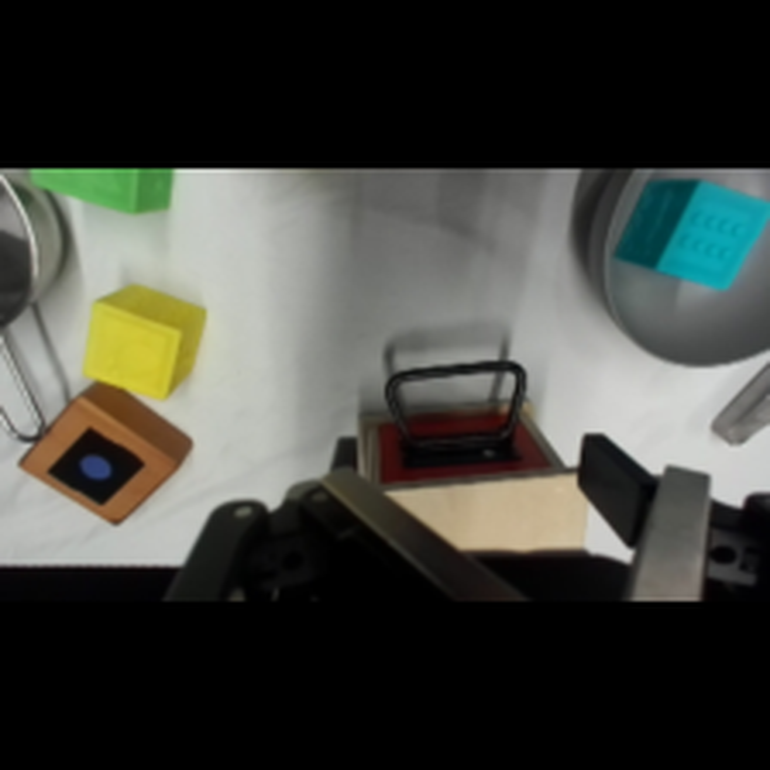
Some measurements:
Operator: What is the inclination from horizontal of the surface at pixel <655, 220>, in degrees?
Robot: 86°
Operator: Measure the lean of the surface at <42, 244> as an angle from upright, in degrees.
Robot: 12°
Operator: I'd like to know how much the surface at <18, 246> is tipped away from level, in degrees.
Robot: 8°
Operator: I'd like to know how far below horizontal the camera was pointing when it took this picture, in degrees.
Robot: 67°
